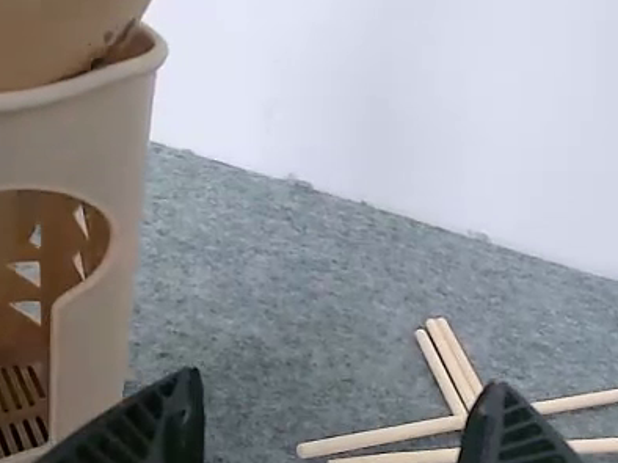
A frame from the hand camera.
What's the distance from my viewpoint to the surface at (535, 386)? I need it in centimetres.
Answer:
34.3 centimetres
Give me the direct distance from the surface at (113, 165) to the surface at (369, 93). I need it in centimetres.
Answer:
31.7 centimetres
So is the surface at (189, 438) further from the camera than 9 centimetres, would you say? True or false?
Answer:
true
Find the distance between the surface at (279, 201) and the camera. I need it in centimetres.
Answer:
44.6 centimetres
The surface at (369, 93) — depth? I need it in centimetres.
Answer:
45.1 centimetres
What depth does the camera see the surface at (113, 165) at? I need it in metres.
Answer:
0.152 metres
